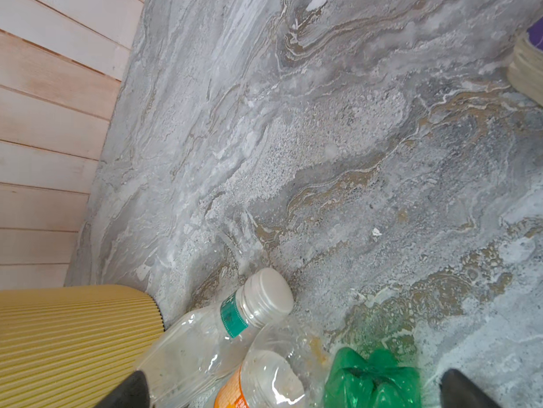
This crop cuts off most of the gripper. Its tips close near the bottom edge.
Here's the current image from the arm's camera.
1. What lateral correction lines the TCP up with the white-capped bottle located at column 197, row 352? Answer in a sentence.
To line the gripper up with the white-capped bottle located at column 197, row 352, it needs to move 8.4 cm to the left.
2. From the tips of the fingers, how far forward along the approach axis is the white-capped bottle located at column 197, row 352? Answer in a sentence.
Projected onto the approach axis, the distance from the fingertips to the white-capped bottle located at column 197, row 352 comes to 11.0 cm.
